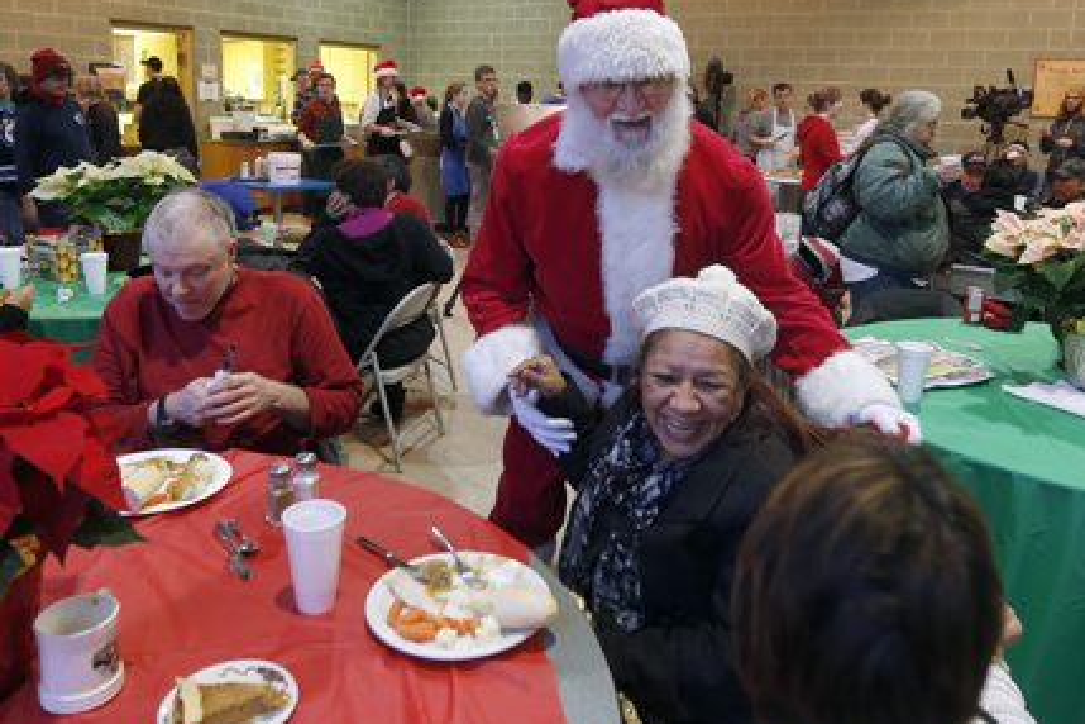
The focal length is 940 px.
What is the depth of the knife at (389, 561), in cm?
138.8
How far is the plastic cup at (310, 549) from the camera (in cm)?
124.7
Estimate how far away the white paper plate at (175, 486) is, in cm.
167.1
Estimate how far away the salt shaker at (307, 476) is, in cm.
155.6
